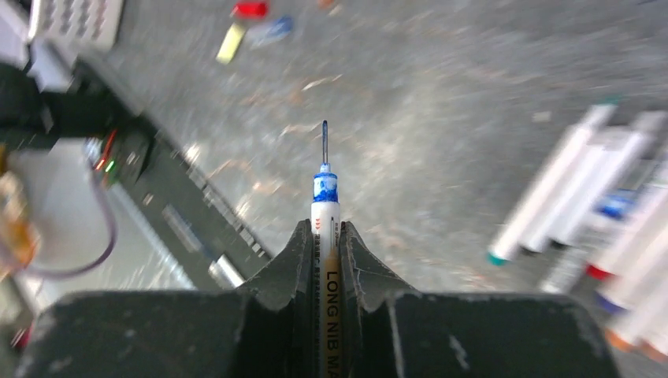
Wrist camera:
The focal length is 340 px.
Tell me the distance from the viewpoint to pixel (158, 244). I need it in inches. Close to 16.6 inches.
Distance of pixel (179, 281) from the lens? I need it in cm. 40.7 centimeters from the camera.
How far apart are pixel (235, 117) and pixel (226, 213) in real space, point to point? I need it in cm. Looks like 9.7 centimeters.
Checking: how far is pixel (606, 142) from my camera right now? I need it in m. I'd say 0.176 meters.
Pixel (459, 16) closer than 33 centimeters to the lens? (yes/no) yes
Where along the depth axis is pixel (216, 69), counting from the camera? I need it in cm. I'd say 33.2 centimeters.
